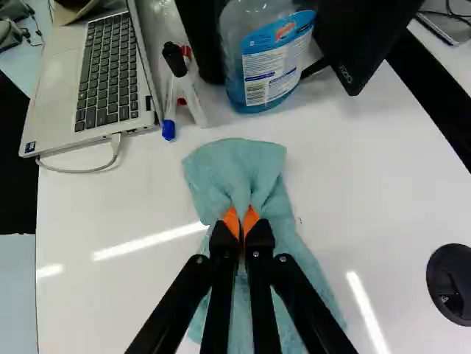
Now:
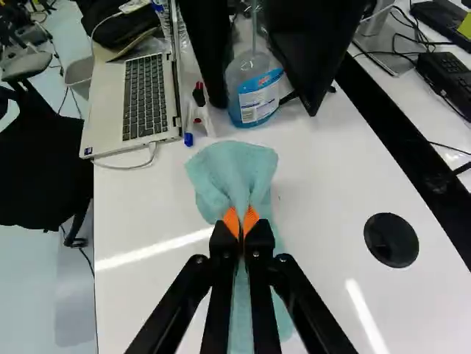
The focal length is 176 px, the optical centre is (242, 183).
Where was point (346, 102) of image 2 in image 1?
[394, 78]
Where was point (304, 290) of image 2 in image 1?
on the gripper
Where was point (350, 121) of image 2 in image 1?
[402, 105]
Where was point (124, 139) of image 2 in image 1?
[78, 128]
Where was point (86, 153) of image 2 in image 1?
[27, 150]
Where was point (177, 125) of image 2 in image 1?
[152, 109]
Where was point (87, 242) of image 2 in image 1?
hidden
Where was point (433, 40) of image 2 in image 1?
out of view
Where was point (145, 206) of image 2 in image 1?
[104, 229]
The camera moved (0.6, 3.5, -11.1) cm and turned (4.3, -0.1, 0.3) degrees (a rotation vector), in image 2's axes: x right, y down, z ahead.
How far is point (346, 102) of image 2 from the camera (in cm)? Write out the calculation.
Match in image 1: (394, 78)
Lens distortion: small
With the camera's turn undone = (394, 78) rotated by (-4.3, 0.1, -0.3) degrees = (388, 94)
Shift in x = 388 − 346 = 42 px
Pixels from centre = 388 − 242 = 146 px
Depth = (focal length × move right − pixels from centre × move ahead) ÷ shift = (176 × 0.6 − 146 × (-11.1)) ÷ 42 = (105.6 − (-1620.6)) ÷ 42 = 1726.2 ÷ 42 = 41.1 cm
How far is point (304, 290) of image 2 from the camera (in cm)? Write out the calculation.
Match in image 1: it moves with the camera, so can't triangulate
Depth ≈ 10.1 cm
